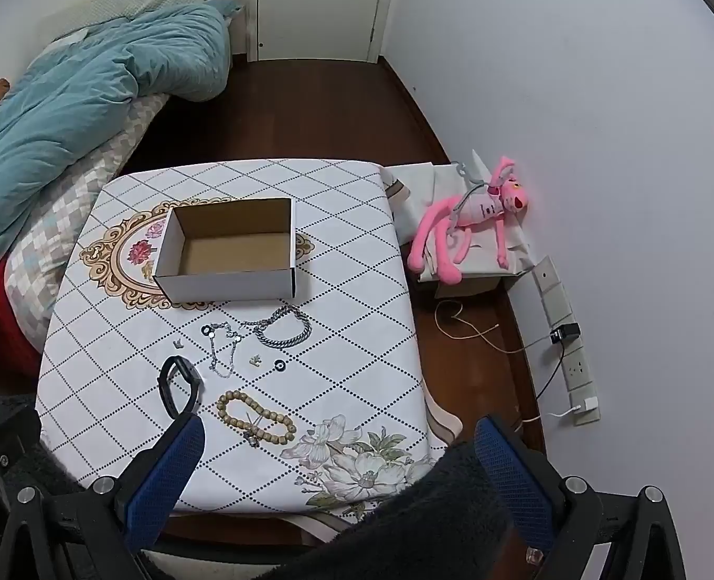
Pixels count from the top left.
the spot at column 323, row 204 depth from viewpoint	0.525 m
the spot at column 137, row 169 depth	1.130 m
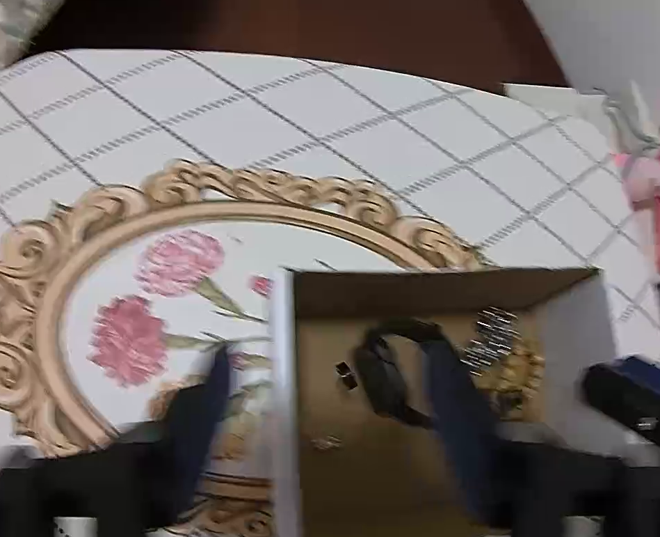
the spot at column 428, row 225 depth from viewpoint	0.270 m
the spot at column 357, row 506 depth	0.203 m
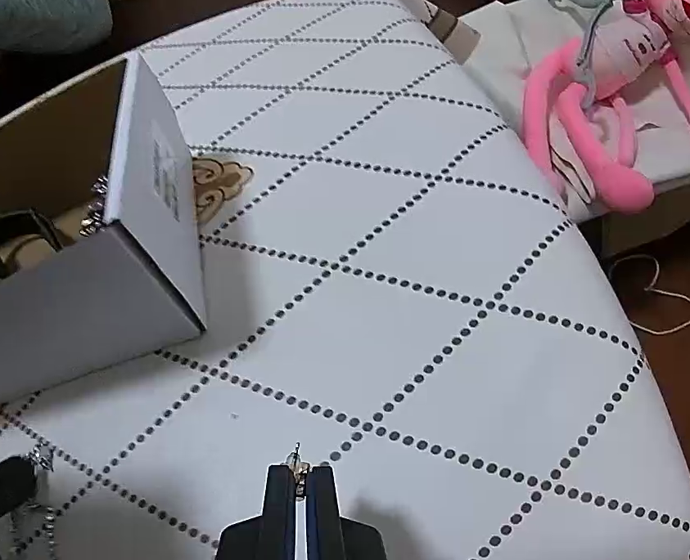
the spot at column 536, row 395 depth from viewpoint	0.158 m
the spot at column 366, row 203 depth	0.218 m
